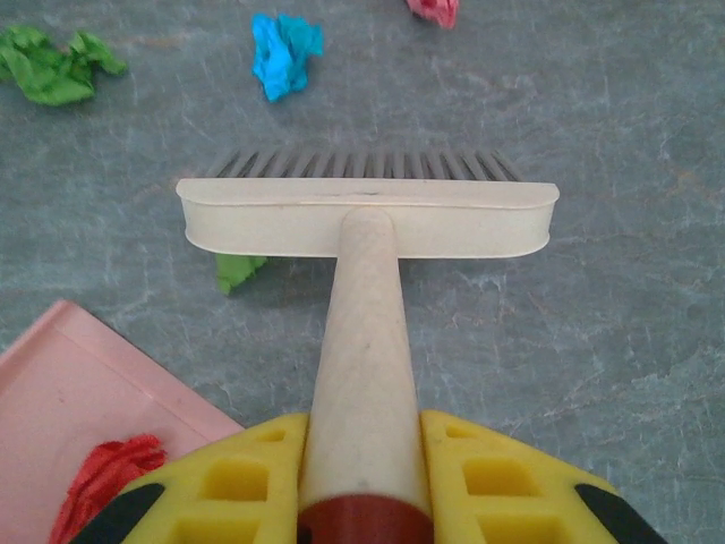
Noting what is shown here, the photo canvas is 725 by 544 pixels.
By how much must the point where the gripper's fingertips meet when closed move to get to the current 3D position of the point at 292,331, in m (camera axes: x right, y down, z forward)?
(-0.045, 0.003, 0.173)

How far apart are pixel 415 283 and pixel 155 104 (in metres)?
0.203

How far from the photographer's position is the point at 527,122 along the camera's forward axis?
0.323 metres

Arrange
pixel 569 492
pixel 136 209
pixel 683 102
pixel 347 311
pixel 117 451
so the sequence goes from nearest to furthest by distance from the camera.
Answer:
pixel 569 492 → pixel 347 311 → pixel 117 451 → pixel 136 209 → pixel 683 102

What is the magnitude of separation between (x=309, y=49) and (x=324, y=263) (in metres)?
0.138

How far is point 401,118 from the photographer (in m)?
0.308

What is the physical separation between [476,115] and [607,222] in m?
0.122

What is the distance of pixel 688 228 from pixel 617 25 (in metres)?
0.174

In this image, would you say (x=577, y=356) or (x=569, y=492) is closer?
(x=569, y=492)

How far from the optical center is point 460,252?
0.177 m

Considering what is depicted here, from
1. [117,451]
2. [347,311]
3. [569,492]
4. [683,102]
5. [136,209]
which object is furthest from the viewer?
[683,102]

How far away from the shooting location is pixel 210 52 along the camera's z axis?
0.297 m

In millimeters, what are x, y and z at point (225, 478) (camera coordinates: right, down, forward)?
(-23, 35, 73)

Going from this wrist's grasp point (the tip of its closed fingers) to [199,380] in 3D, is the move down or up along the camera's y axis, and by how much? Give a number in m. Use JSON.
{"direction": "down", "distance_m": 0.029}

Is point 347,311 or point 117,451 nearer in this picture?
point 347,311

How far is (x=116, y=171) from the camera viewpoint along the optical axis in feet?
0.886

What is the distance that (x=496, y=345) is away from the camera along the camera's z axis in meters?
0.283

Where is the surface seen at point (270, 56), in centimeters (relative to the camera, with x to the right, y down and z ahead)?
(-6.0, -13.1, 27.2)

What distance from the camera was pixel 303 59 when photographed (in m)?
0.285

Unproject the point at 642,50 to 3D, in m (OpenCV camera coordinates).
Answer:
(0.224, -0.177, 0.355)

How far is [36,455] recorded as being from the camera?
0.231m

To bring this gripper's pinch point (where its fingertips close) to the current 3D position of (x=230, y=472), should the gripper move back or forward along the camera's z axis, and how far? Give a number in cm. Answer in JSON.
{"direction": "back", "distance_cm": 2.0}

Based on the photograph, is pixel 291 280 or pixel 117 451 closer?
pixel 117 451

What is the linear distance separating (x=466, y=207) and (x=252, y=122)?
182 mm

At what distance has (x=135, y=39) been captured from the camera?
0.290m

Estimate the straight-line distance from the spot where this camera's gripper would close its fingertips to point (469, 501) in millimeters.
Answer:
33

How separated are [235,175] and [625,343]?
27.1 cm
